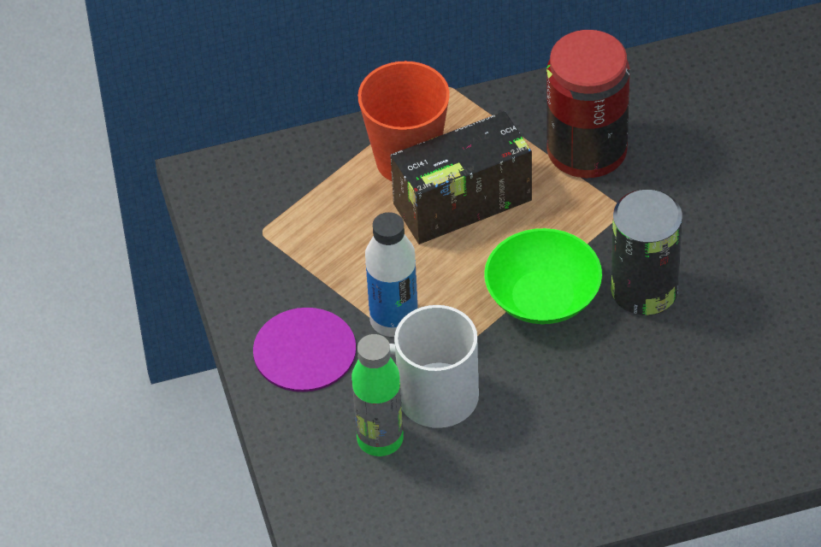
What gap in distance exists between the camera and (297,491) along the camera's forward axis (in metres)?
2.895

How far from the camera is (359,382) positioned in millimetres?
2840

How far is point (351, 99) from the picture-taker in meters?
3.703

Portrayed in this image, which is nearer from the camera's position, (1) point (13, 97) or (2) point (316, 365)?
(2) point (316, 365)

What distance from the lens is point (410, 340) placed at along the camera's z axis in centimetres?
293.4

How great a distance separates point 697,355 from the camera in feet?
9.774

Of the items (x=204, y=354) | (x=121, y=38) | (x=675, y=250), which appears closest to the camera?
(x=675, y=250)

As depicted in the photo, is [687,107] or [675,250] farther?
[687,107]

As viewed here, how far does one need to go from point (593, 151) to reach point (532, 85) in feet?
0.504

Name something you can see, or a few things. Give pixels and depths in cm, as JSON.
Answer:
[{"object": "mug", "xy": [437, 366], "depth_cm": 297.6}, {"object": "can", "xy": [646, 251], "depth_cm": 292.9}]

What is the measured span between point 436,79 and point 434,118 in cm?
5.8

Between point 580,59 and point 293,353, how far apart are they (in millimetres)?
406

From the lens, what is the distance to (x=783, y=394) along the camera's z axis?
9.666 ft

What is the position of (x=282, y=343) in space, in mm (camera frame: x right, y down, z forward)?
(-125, 68, 3001)

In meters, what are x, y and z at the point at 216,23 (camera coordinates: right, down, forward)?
(-0.223, -0.289, 3.538)

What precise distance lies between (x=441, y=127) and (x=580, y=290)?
0.219 m

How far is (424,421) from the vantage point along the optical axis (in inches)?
115.41

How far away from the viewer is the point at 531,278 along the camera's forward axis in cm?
304.0
